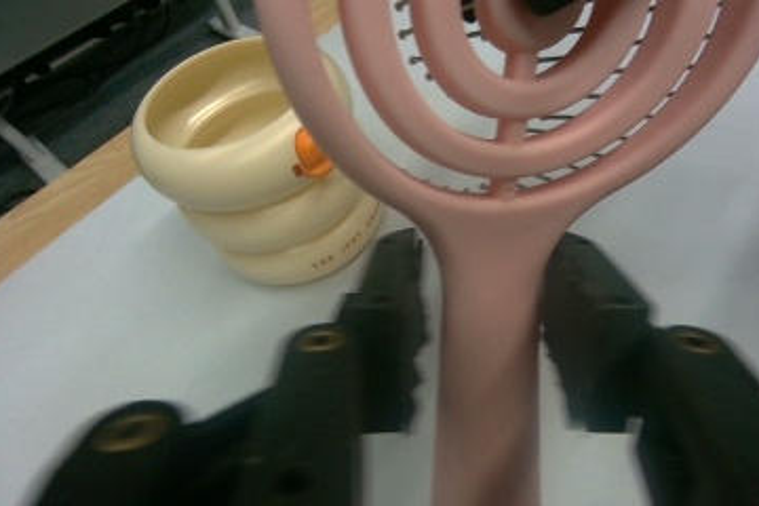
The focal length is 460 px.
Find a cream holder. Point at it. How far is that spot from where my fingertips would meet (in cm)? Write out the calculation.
Where the fingertips would meet: at (477, 284), depth ~ 11.4 cm
Cream holder: at (228, 157), depth ~ 18.4 cm
Ahead = object depth - fingertip depth = 18.4 - 11.4 = 7.0 cm
Right of the fingertips ~ -9.4 cm
Down from the fingertips ~ -4.6 cm
Total distance = sqrt(ahead**2 + right**2 + down**2) = sqrt(7.0**2 + (-9.4)**2 + (-4.6)**2) = 12.6 cm
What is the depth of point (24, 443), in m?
0.229
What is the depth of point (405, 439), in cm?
20.7
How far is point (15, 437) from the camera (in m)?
0.231
